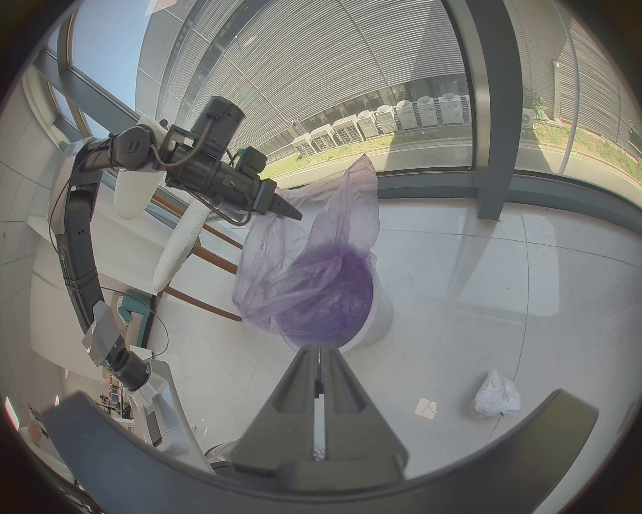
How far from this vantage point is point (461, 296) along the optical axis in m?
0.36

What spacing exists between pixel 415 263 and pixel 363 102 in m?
0.51

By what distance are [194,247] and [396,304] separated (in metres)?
0.55

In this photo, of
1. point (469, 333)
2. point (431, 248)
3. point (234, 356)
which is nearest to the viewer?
point (469, 333)

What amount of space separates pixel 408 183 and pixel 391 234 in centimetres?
18.8

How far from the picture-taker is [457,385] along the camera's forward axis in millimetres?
272

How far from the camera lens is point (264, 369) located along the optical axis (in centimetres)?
59.5

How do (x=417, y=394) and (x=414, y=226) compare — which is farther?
(x=414, y=226)

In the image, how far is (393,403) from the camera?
0.33 metres

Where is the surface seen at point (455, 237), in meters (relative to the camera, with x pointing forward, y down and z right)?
(0.420, -0.058, 0.389)

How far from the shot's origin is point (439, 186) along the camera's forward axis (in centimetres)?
45.3

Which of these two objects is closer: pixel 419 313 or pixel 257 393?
pixel 419 313

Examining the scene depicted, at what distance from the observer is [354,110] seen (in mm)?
440

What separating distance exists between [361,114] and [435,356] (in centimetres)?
71.8

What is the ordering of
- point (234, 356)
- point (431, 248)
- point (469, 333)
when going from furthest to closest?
point (234, 356) → point (431, 248) → point (469, 333)

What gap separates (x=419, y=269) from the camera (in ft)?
1.48

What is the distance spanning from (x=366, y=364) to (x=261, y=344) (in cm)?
44.3

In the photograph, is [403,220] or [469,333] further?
[403,220]

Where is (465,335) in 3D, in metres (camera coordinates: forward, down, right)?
(0.312, 0.183, 0.342)

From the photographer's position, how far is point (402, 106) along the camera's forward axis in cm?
38.3

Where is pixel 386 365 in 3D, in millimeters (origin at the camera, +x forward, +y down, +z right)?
(392, 281, 173)

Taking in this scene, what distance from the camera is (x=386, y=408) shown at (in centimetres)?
33.4

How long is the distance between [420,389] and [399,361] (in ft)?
0.29
